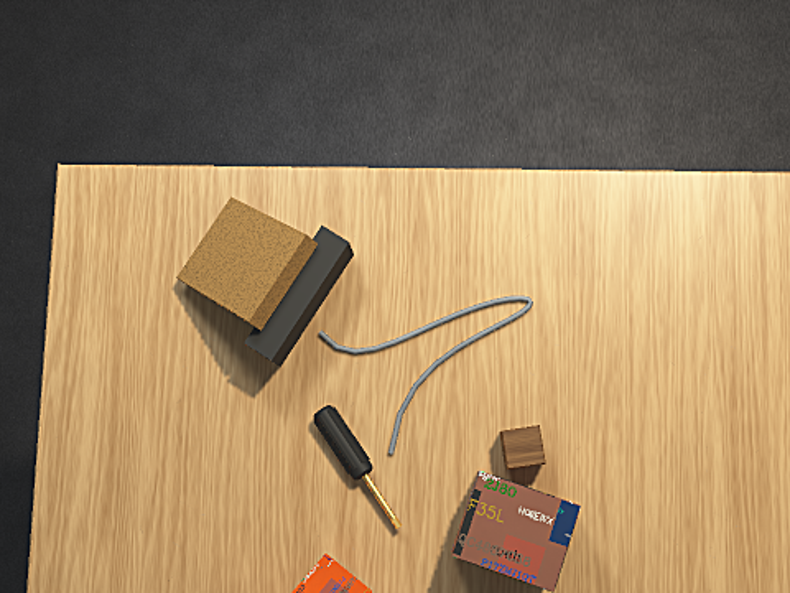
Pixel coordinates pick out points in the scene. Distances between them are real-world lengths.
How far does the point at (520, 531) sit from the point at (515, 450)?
3 inches.
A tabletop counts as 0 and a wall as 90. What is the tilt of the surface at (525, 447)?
0°.
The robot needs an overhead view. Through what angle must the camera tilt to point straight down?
10°.
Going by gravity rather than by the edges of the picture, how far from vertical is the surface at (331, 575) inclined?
37°.
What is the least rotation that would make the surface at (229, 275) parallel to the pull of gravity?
56°.
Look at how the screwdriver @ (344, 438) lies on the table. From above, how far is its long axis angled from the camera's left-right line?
56°.
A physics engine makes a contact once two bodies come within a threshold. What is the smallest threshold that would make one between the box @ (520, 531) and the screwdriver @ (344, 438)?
2 inches.
